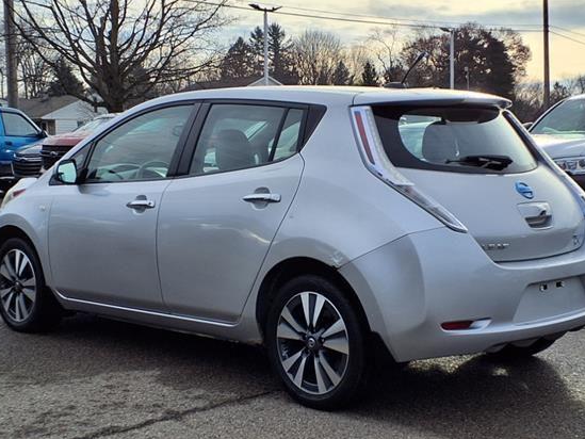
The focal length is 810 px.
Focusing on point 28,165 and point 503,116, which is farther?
point 28,165

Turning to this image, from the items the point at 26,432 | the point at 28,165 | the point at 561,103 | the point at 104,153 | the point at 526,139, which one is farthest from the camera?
the point at 28,165

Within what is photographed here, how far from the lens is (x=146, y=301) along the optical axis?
194 inches

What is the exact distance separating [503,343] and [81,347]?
2942 millimetres

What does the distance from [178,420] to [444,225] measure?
5.31 ft

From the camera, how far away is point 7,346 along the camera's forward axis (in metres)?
5.53

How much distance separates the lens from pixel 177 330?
4.88m

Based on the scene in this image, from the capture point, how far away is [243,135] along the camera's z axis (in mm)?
4636

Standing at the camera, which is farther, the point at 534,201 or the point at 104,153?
the point at 104,153

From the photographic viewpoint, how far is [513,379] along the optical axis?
4615 millimetres

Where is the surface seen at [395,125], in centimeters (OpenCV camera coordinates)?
(53, -49, 418)

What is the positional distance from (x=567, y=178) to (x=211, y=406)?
7.65ft

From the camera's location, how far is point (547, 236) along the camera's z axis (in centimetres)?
413

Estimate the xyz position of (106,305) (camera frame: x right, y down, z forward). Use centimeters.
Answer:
(-120, 55, 523)

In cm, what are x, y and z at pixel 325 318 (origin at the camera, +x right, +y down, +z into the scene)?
(17, 49, 407)

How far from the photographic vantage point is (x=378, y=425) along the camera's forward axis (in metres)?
3.90

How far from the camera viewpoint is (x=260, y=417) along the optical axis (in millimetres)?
4062

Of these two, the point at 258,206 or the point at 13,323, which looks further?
the point at 13,323

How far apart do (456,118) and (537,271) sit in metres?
0.95

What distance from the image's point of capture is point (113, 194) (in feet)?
17.0

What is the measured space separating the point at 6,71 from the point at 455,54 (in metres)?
57.9

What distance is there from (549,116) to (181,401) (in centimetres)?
700

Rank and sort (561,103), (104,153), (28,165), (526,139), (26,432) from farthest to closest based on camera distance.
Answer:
(28,165), (561,103), (104,153), (526,139), (26,432)
